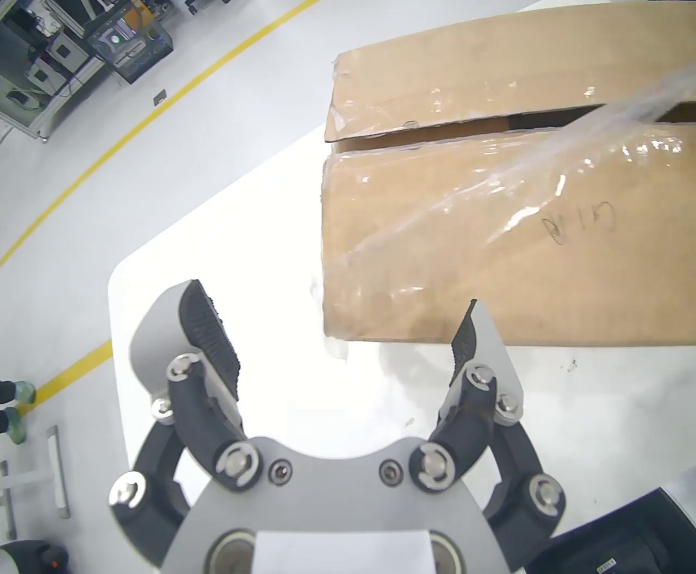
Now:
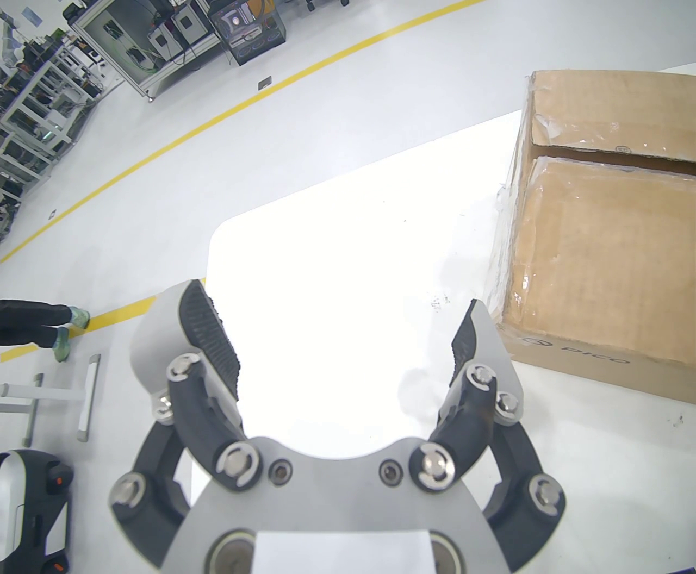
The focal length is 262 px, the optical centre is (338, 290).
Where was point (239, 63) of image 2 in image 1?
[129, 82]
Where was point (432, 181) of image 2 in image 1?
[307, 180]
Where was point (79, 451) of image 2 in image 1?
[65, 530]
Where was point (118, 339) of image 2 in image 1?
[70, 405]
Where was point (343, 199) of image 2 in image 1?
[228, 215]
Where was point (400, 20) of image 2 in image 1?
[284, 9]
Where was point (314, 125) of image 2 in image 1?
[219, 132]
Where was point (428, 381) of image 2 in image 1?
[334, 383]
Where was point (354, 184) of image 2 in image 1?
[235, 198]
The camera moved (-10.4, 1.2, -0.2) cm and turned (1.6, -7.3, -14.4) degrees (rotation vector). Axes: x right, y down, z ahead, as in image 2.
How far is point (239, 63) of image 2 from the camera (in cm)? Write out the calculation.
Same point in image 1: (129, 82)
Lens distortion: too large to triangulate
Depth by eye ≈ 217.4 cm
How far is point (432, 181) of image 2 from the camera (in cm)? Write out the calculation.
Same point in image 1: (307, 180)
Lens distortion: small
Corrected for the turn = (307, 180) rotated by (-1.6, 7.3, 14.4) degrees = (367, 188)
Parallax in x = 367 − 432 = -65 px
Pixels from centre = 367 − 338 = 29 px
Depth = (focal length × move right − pixels from centre × move ahead) ÷ parallax = (262 × (-10.4) − 29 × (-0.2)) ÷ (-65) = (-2724.8 − (-5.8)) ÷ (-65) = -2719 ÷ (-65) = 41.8 cm
